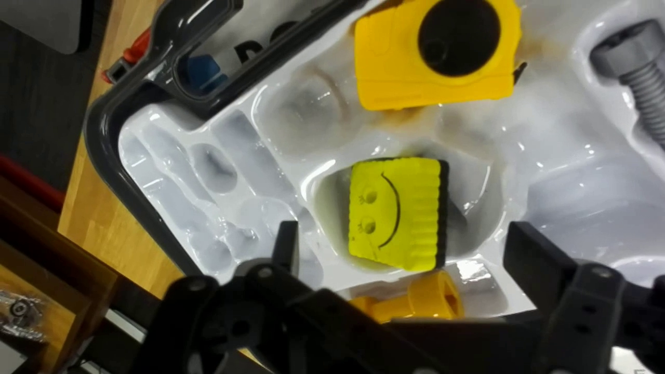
From where this photo was taken, how far away is the grey bolt? Report lengths in cm. Number only. Not visible? Then just say 'skip'. 13.1
Report the depth value at the case seen at 311,119. Report lengths in cm. Number only. Not visible? Then just say 'skip'. 18.0
Point to a yellow eraser, then give the depth in cm. Not visible? Then just say 'skip'. 397,213, 16.6 centimeters
